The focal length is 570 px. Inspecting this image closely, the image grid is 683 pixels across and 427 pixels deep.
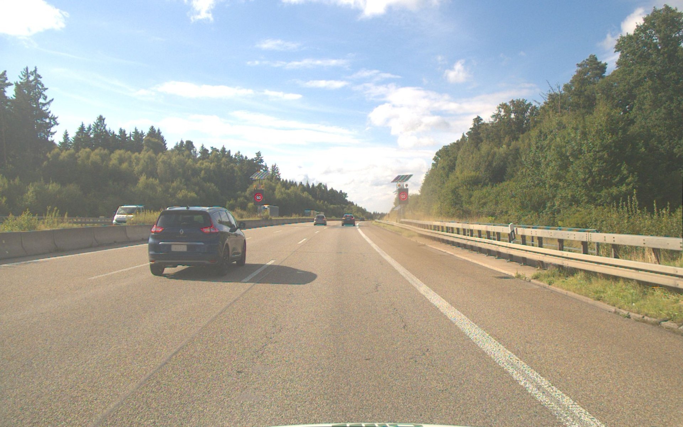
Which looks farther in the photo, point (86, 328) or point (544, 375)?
point (86, 328)

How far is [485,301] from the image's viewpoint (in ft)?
34.5

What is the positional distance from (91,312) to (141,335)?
2083mm

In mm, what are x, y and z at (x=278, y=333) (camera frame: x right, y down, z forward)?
(-894, 1530, 7445)

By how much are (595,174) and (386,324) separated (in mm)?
51760

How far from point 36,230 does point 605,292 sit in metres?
19.4

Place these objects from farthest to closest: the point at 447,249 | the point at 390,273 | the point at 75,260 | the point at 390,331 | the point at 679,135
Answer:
the point at 679,135, the point at 447,249, the point at 75,260, the point at 390,273, the point at 390,331

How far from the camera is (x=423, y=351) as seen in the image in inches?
257

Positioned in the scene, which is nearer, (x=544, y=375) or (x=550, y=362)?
(x=544, y=375)

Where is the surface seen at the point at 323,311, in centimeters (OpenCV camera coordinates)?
(-38, 156, 922)

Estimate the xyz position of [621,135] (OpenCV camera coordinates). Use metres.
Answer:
(26.18, -6.83, 54.81)

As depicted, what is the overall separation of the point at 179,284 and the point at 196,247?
1.01 m

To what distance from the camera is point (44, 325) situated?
25.5 ft

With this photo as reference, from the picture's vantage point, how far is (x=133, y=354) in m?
6.20

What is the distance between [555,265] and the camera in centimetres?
1374

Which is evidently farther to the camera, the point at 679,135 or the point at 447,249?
the point at 679,135

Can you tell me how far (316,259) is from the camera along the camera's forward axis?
20100mm

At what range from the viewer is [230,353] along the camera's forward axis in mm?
6370

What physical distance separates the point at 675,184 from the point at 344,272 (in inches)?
2054

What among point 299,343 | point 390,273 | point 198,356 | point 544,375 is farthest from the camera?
point 390,273

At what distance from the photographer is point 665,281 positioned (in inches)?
368

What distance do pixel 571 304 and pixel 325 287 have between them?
4.91m

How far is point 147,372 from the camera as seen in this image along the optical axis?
18.1 ft
